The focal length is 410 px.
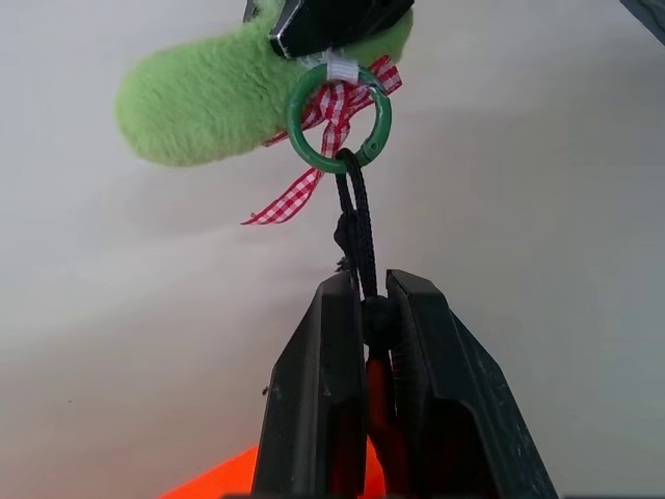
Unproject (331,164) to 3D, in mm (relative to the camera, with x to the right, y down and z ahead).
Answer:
(0, -23, 108)

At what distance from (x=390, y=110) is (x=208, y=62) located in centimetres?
4.8

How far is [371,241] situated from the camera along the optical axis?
0.100 meters

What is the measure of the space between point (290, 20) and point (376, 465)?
0.102 meters

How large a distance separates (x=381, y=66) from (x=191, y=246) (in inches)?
3.15

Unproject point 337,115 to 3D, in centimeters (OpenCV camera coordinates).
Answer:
(0.1, -3.6, 11.0)

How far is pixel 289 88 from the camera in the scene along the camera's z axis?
106 mm

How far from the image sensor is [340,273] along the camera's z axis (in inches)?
3.67

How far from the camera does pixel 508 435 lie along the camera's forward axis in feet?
0.190

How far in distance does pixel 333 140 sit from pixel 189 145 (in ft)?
0.125

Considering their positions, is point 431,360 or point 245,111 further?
point 245,111

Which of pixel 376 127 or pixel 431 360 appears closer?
pixel 431 360

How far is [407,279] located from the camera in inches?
3.54

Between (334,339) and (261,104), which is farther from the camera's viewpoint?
(261,104)

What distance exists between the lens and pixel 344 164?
0.355 feet

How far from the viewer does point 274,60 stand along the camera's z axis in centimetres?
10.4

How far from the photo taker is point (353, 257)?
9.9 centimetres

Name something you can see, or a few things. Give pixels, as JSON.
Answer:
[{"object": "green ring", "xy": [384, 133]}]
